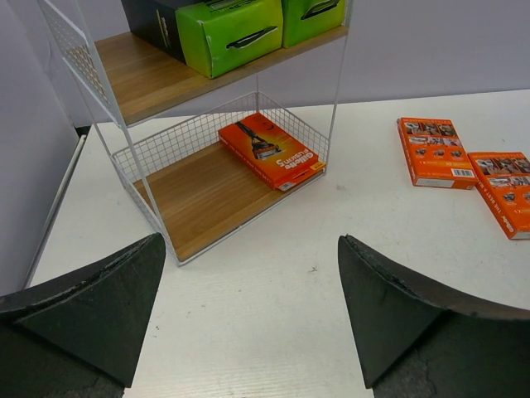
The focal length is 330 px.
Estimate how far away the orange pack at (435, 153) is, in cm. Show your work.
Actual size ≈ 11.0 cm
Edges: (406, 161), (462, 146)
Size in pixels = √((462 - 406)² + (161 - 146)²) = 58 px
Distance from the camera = focal length · actual size / size in pixels = 330 · 11.0 / 58 = 62.6 cm
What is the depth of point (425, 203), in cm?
53.6
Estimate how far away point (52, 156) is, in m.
0.61
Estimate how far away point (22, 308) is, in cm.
6.6
